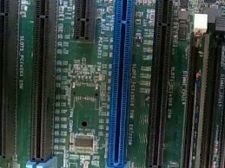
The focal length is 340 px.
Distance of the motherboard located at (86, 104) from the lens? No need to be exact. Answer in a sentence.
The distance from the camera to the motherboard located at (86, 104) is 190 millimeters.

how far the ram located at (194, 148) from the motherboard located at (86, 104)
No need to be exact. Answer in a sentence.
The actual distance between the ram located at (194, 148) and the motherboard located at (86, 104) is close to 63 millimeters.

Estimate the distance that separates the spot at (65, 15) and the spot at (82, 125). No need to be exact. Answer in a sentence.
The vector from the spot at (65, 15) to the spot at (82, 125) has a length of 60 millimeters.

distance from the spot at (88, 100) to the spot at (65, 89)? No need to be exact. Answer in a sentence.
The segment joining the spot at (88, 100) and the spot at (65, 89) has a length of 13 millimeters.

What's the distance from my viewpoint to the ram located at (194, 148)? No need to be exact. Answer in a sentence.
From the viewpoint of this photo, the ram located at (194, 148) is 181 millimeters away.

